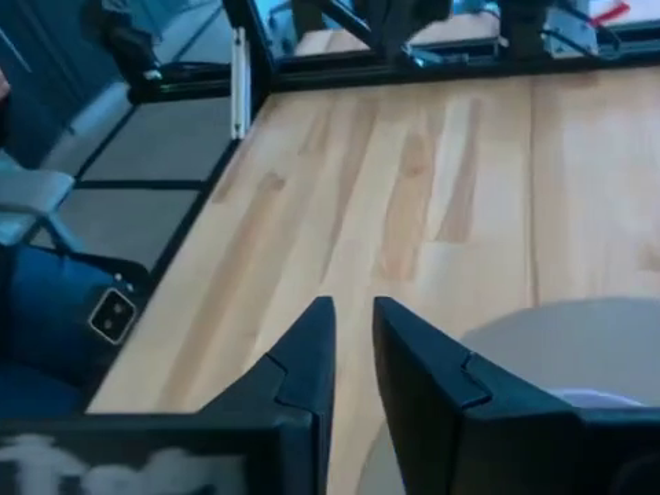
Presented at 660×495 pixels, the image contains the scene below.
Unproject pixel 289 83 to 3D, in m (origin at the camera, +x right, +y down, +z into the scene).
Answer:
(-0.062, -0.250, 0.681)

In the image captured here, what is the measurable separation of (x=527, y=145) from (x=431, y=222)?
0.15m

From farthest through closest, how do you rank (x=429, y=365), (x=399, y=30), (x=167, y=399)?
(x=399, y=30)
(x=167, y=399)
(x=429, y=365)

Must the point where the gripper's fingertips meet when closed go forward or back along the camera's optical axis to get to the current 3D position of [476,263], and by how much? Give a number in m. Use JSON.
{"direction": "forward", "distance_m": 0.303}

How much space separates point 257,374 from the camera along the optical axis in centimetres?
6.8

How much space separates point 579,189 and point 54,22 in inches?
114.41

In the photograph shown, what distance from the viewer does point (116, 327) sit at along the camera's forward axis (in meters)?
0.43

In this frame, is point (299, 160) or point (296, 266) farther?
point (299, 160)

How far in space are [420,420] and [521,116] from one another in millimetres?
524

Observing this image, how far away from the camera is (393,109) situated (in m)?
0.59

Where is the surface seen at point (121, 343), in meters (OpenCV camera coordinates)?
(-0.208, 0.095, 0.443)

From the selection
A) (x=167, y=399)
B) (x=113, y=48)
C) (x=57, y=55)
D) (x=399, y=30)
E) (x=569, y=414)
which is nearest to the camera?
(x=569, y=414)

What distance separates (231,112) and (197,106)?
8.1 centimetres

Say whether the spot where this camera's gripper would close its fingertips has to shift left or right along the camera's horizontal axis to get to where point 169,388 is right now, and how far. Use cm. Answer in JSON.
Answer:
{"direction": "left", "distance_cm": 15.4}

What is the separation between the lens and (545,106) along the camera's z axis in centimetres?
52.6

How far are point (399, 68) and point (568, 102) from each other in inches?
8.76

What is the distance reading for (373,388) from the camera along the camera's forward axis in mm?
361

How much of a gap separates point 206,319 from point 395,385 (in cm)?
37.8

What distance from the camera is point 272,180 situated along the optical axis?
22.04 inches

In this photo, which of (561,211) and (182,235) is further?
(182,235)

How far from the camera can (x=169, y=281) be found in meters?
0.49

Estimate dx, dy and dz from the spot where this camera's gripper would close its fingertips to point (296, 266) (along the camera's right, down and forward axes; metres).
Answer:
(-0.043, 0.001, 0.352)

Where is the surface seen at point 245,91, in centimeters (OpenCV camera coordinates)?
(-12.1, -22.3, 63.8)

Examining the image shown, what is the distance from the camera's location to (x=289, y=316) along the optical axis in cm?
42.3

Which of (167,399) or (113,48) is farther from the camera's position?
(113,48)

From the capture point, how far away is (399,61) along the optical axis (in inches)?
24.30

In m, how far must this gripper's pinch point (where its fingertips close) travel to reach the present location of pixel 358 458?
0.26
